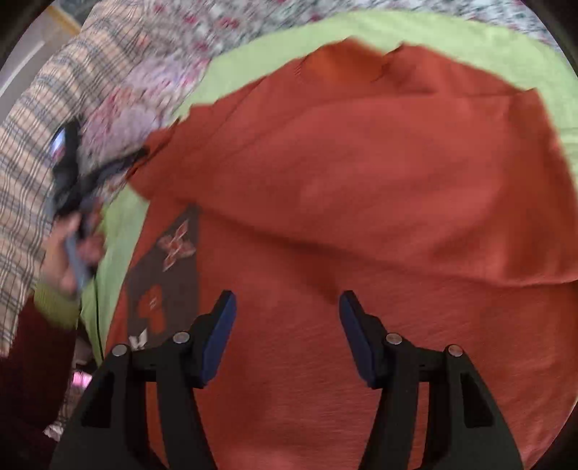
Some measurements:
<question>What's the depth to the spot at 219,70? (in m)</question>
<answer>0.389 metres.</answer>
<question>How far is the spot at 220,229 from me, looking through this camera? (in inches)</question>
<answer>7.9 inches.</answer>
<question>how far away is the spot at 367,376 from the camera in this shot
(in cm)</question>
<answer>6.8 centimetres.</answer>
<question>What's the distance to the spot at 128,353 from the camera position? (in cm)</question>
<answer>6.2 centimetres.</answer>
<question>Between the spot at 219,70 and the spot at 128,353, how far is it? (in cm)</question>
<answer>55.0 centimetres.</answer>
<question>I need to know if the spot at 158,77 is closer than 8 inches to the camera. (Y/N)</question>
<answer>N.</answer>
